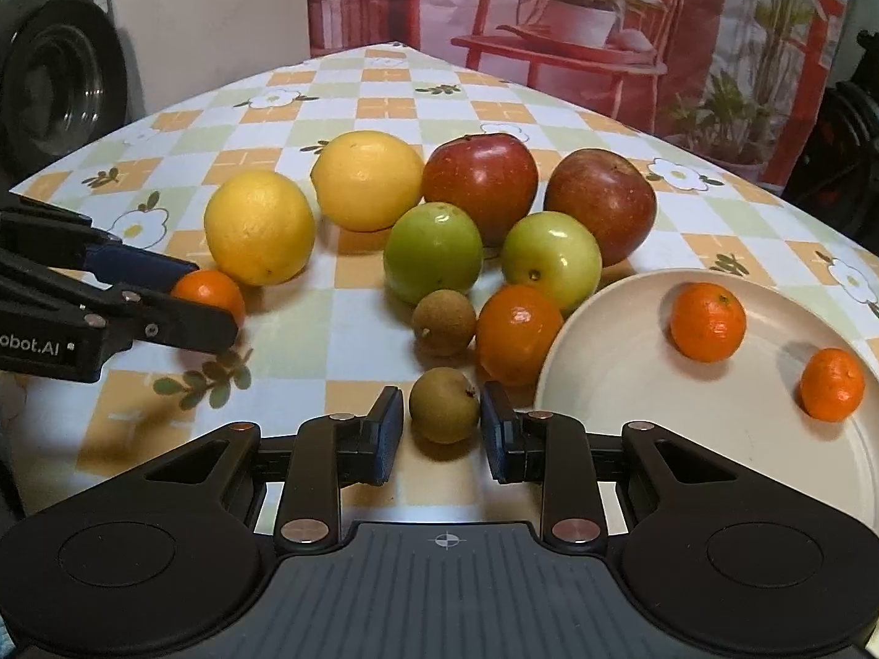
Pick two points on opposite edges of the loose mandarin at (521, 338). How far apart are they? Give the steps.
True span: about 3.1 cm
Endpoints: (477, 317), (548, 351)
Apparent span = sqrt((548 - 477)^2 + (351 - 317)^2) = 79 px
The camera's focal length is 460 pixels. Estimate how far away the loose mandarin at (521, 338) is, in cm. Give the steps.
Distance from the camera = focal length * true span / apparent span = 460 * 3.1 / 79 = 18.1 cm
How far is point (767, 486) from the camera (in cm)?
5.8
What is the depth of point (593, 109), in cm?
90.2
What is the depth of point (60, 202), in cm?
28.3
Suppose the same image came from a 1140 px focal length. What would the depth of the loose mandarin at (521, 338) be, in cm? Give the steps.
Distance from the camera = focal length * true span / apparent span = 1140 * 3.1 / 79 = 44.7 cm
